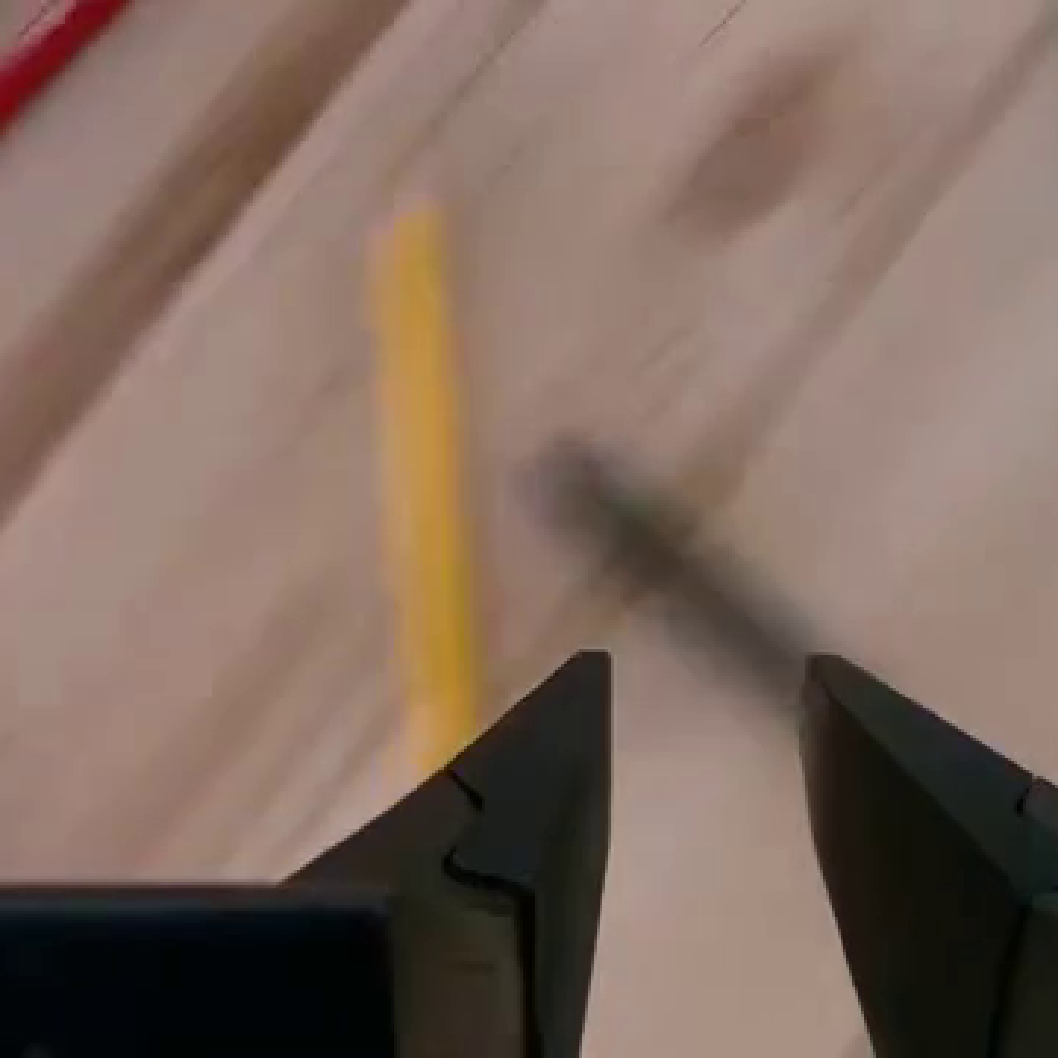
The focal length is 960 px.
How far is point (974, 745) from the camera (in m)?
0.081
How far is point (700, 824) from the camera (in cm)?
17.3
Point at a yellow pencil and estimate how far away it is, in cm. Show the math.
Position in the image: (424, 495)
Opposite edges: (382, 492), (458, 486)
Span in pixels = sqrt((458 - 382)**2 + (492 - 486)**2) = 76 px
Physical span ~ 1.4 cm
Depth = focal length * physical span / span in pixels = 960 * 1.4 / 76 = 17.7 cm
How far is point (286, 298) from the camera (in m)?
0.168
